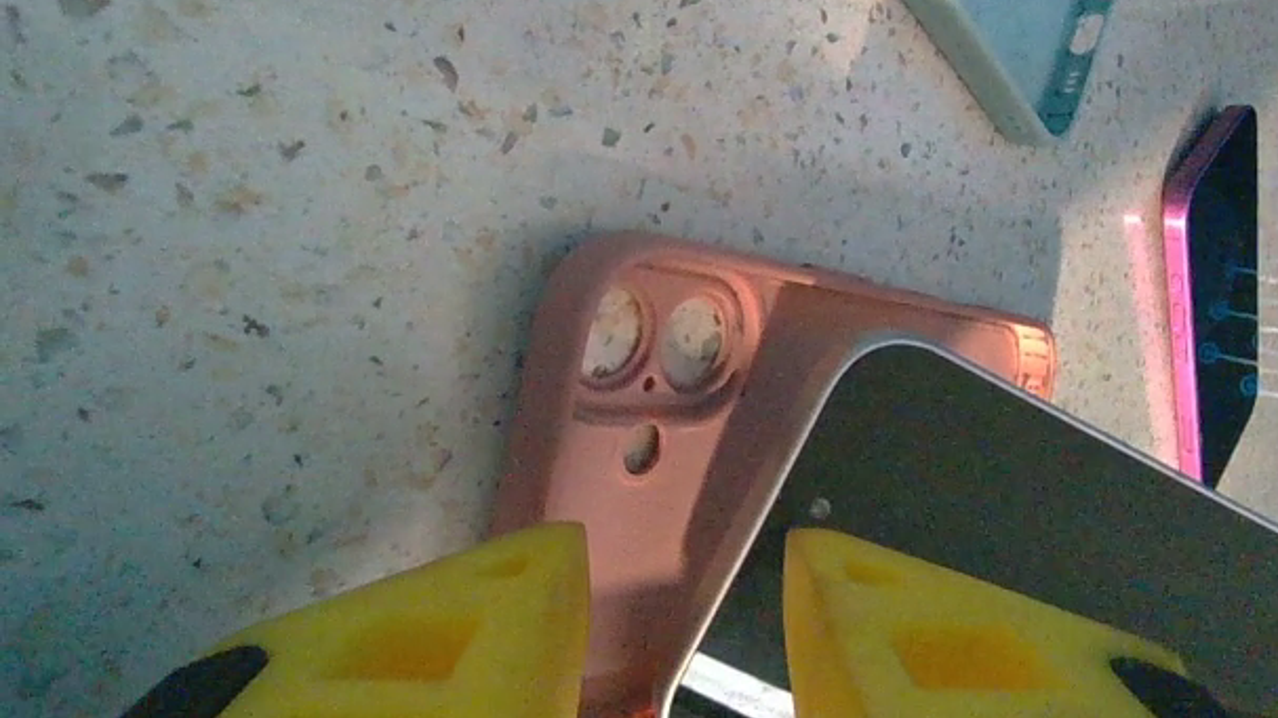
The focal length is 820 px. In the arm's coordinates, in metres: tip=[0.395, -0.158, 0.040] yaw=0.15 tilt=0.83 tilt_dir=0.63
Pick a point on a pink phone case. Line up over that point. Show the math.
Pink phone case: pixel (628, 417)
Spot straight below the gripper: (562, 509)
Error right in the picture ≈ 0.014 m
Error up in the picture ≈ 0.009 m
Picture right, in the arm's axes = (cos(yaw), sin(yaw)) = (cos(0.15), sin(0.15)) = (0.989, 0.149)
Picture up, in the arm's axes = (-sin(yaw), cos(yaw)) = (-0.149, 0.989)
Move = error right * picture right + error up * picture up = 0.014 * (0.989, 0.149) + 0.009 * (-0.149, 0.989) = (0.013, 0.011) m
Goal = tip + move = (0.395, -0.158) + (0.013, 0.011) = (0.408, -0.147) m
Distance to move = sqrt(0.013^2 + 0.011^2) = 0.017 m
Lined up to begin with (within 0.02 m)? 0.017 < 0.02, so yes
